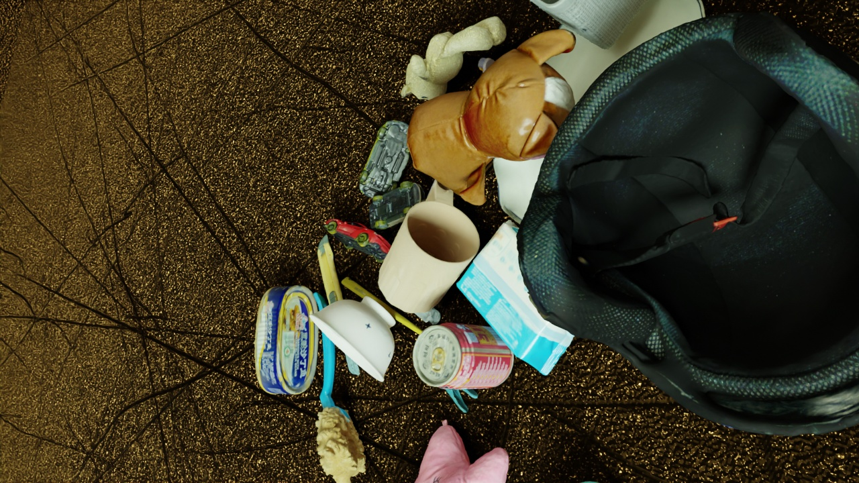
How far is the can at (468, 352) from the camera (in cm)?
63.6
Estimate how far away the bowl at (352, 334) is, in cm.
74.4
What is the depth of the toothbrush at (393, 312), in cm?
76.5
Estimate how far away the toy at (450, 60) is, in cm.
72.0
